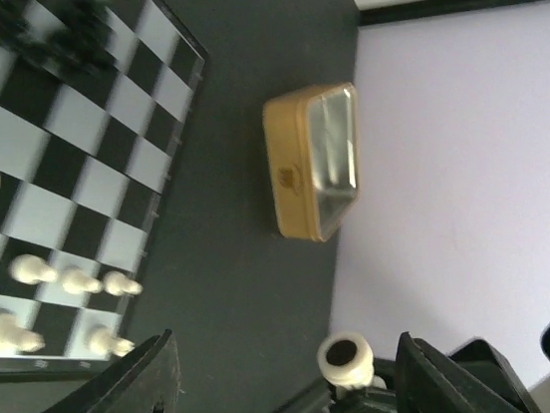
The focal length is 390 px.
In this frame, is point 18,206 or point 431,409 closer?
point 431,409

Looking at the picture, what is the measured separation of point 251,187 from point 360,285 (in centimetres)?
39.9

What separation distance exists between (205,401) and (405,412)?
371mm

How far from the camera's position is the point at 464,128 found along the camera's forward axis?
71.2 centimetres

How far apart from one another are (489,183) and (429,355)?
699 mm

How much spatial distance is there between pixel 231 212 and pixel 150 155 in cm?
14.2

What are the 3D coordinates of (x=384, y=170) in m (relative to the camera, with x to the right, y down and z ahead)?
(0.215, -0.071, 0.768)

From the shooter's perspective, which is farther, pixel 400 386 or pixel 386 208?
pixel 386 208

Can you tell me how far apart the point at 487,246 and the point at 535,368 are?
0.684 feet

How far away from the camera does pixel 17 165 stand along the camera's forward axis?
0.715 ft

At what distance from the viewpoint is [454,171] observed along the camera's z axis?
2.328ft

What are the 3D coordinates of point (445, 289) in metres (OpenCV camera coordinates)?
(0.309, 0.150, 0.690)

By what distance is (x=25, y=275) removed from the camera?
8.57 inches

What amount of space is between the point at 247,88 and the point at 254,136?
5.4 cm

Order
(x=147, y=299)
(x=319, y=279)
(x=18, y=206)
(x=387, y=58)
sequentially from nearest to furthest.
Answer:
(x=18, y=206) < (x=147, y=299) < (x=319, y=279) < (x=387, y=58)

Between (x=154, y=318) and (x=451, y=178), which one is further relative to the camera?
(x=451, y=178)

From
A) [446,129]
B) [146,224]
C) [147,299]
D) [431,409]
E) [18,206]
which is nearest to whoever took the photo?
[431,409]

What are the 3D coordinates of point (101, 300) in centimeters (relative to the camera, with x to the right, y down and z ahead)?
(-12.0, 6.5, 27.0)

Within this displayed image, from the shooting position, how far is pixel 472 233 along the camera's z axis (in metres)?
0.68

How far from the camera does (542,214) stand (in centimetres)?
63.6

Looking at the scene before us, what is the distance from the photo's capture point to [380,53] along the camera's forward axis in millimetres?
807

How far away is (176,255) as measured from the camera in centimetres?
35.6

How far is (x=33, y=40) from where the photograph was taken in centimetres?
21.9
